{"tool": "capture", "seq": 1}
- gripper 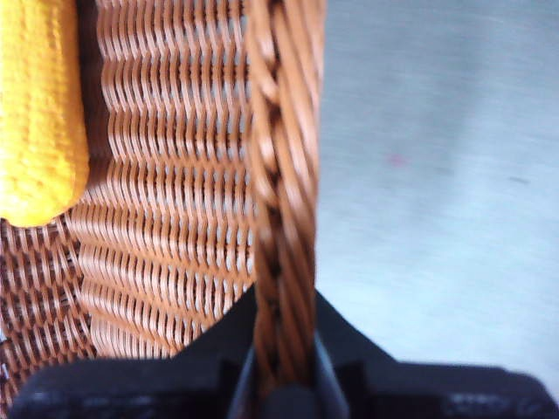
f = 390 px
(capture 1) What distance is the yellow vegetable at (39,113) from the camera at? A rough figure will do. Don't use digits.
Nineteen centimetres.
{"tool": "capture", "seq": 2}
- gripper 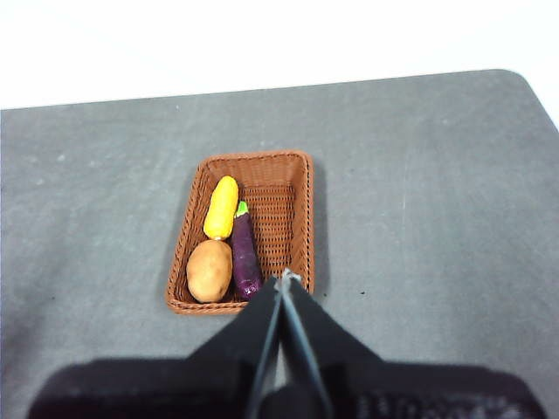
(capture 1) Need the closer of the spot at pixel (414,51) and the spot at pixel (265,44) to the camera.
The spot at pixel (265,44).
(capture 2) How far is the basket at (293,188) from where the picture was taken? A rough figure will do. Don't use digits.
Sixty-seven centimetres.
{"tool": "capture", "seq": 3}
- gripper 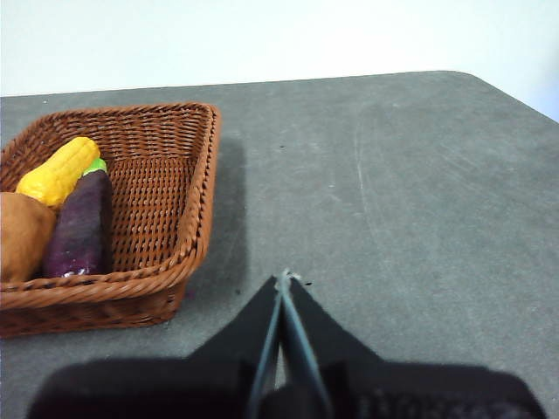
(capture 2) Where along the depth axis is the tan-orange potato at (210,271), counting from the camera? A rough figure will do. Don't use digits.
Fifty-one centimetres.
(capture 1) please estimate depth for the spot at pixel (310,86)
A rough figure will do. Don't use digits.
Eight centimetres.
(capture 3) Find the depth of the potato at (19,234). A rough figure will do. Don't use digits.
Twenty-five centimetres.
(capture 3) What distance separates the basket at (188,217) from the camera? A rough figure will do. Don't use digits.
Twenty-seven centimetres.
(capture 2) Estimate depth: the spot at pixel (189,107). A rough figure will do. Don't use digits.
Eighty-seven centimetres.
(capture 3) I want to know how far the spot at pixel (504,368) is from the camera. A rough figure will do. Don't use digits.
Twenty-three centimetres.
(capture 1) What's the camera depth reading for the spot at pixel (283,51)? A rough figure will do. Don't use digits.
Eight centimetres.
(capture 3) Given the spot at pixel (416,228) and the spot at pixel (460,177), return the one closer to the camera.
The spot at pixel (416,228).
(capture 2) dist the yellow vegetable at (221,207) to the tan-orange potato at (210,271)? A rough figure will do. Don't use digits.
Thirteen centimetres.
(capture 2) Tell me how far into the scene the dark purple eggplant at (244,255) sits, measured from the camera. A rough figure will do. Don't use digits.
Fifty-five centimetres.
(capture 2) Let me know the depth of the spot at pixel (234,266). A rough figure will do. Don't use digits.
Fifty-four centimetres.
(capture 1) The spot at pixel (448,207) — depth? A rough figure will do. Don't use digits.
Thirty-one centimetres.
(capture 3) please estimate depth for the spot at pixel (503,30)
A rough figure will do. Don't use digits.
Seventy centimetres.
